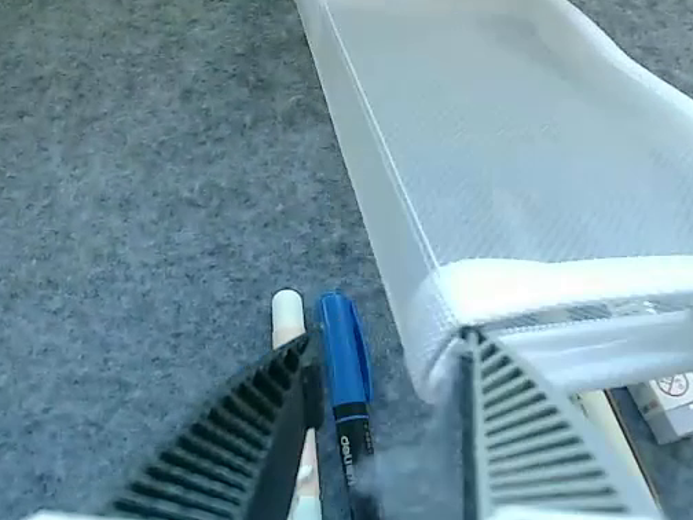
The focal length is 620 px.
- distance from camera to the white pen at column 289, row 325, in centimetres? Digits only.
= 22.3
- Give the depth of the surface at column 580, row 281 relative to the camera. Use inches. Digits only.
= 4.8
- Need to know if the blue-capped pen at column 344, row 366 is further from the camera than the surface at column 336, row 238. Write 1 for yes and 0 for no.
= 0
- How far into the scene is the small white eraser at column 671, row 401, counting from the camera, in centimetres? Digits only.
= 20.7
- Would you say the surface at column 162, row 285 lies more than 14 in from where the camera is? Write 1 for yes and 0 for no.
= 0
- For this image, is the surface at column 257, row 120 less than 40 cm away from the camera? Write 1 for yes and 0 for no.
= 1
